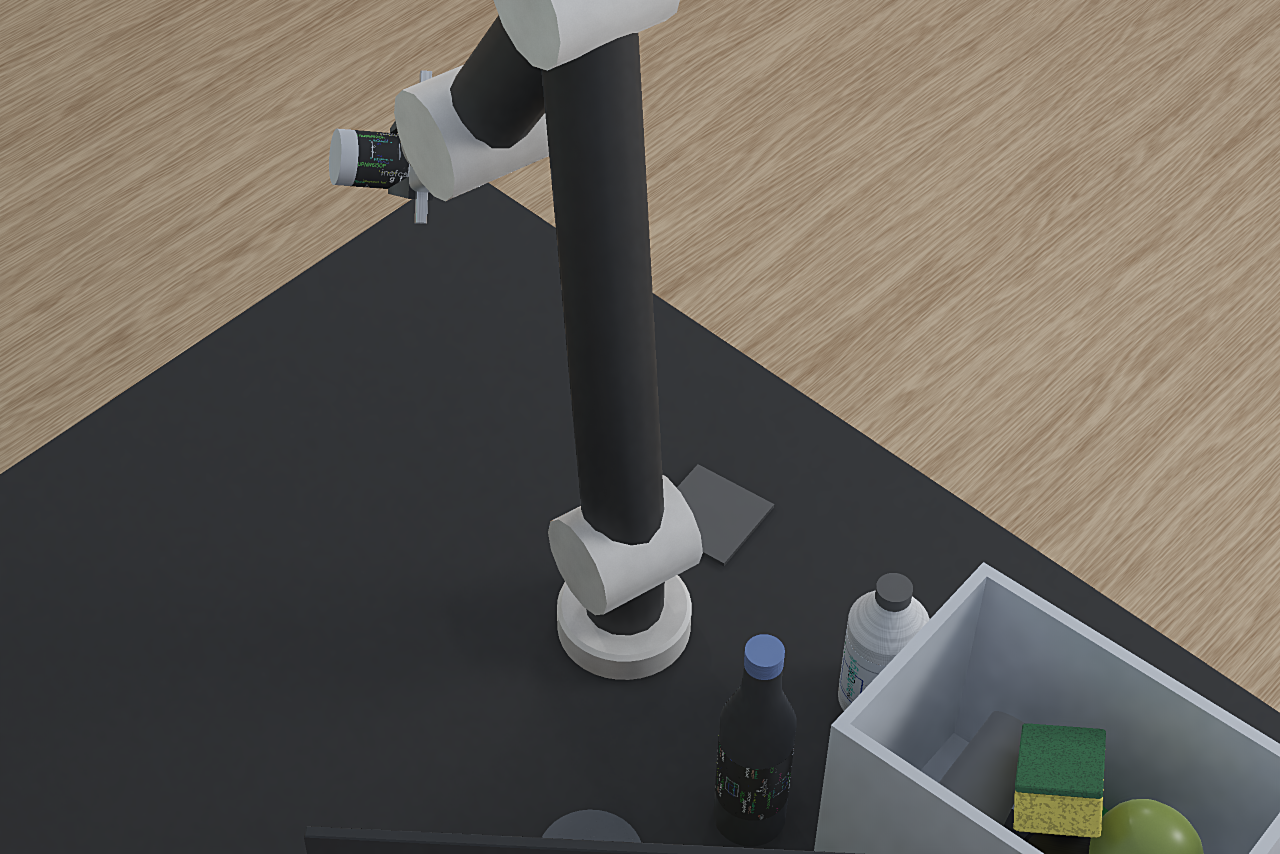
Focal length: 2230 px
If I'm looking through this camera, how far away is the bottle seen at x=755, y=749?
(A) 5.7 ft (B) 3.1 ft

(A)

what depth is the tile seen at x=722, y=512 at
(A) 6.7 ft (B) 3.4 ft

(A)

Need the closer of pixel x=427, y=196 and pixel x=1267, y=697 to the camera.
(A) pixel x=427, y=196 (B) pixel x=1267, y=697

(A)

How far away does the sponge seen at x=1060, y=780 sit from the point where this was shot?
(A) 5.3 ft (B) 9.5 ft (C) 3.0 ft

(A)

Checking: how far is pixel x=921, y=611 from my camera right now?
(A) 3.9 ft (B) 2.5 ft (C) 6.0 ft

(C)

